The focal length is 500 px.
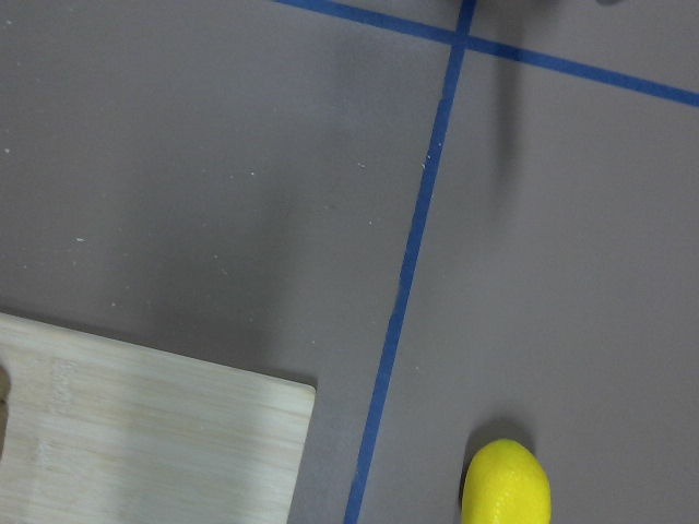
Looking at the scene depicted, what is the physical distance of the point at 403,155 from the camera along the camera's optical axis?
1.194 ft

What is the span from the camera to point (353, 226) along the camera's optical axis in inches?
14.30

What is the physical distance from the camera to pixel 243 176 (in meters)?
0.362

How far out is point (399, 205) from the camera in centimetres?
36.4

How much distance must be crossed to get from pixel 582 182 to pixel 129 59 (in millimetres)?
338

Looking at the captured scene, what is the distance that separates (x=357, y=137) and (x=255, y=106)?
0.077 m

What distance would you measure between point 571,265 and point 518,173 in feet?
0.255

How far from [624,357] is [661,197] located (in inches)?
4.74

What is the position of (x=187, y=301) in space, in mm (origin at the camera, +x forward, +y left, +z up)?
(360, 117, -30)

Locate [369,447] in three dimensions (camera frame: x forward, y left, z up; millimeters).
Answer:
(362, -13, -134)

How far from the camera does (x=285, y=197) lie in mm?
362

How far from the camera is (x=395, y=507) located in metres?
0.362

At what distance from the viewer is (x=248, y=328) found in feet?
1.184

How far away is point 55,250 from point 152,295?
0.249 ft

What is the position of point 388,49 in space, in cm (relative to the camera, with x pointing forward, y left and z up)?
(36.4, -2.7, 15.2)

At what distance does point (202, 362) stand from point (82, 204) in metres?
0.142

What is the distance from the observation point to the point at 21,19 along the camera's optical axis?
35.7 cm

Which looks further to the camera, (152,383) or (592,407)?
(592,407)

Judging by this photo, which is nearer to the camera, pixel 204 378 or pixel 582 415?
pixel 204 378

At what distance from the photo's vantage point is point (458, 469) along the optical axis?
36.3 centimetres
